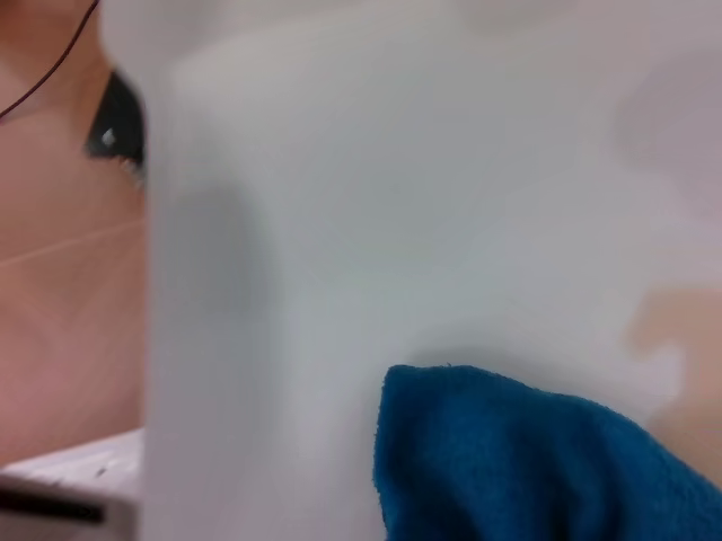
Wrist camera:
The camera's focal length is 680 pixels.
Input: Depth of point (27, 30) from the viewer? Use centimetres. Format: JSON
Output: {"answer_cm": 37.3}
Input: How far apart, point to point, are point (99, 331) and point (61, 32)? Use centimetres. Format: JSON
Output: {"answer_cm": 17.3}
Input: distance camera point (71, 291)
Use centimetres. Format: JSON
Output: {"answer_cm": 31.4}
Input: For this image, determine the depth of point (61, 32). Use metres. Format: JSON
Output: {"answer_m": 0.367}
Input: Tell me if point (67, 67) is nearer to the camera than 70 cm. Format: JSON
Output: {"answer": true}
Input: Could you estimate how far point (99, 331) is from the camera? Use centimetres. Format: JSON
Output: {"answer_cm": 30.4}
